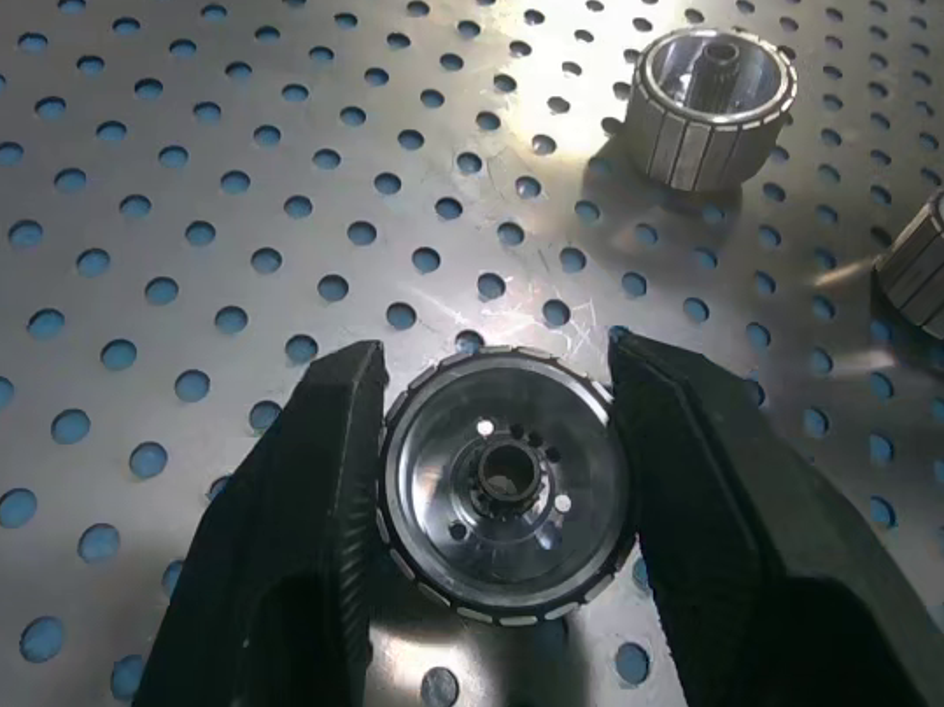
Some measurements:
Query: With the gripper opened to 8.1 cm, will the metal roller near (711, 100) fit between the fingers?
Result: Yep.
